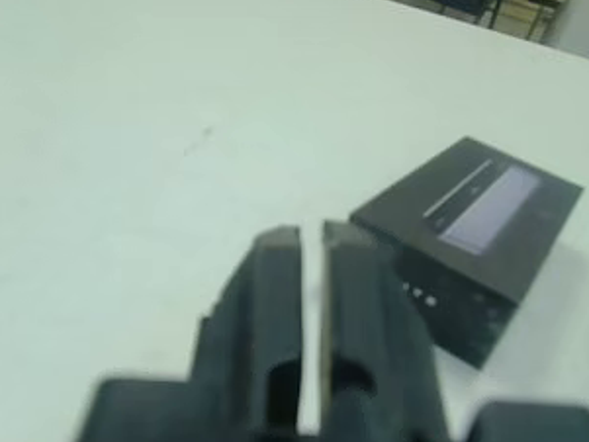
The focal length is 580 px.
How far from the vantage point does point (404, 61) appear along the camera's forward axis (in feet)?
1.411

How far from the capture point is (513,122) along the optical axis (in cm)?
37.5

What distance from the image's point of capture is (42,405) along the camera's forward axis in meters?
0.122

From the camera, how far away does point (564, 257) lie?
237 millimetres

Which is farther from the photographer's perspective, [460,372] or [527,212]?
[527,212]

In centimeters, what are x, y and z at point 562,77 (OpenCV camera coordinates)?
(23.6, -12.6, 51.9)

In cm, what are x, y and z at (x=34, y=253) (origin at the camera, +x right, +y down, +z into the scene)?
(-7.3, 0.9, 16.5)

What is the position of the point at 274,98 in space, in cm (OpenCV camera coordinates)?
(-1.0, -6.3, 30.9)

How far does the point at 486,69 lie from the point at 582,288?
0.975ft

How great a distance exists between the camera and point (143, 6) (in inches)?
15.42

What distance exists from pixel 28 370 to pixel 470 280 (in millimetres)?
112

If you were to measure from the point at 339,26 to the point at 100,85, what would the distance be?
0.831 ft

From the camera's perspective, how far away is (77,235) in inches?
6.91

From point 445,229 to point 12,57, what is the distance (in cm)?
21.5

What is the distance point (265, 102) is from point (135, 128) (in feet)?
0.256

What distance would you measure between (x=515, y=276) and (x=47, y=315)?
0.412 ft

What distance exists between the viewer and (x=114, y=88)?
0.893 ft

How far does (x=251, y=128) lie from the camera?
0.271 meters

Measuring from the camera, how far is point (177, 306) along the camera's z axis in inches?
6.25
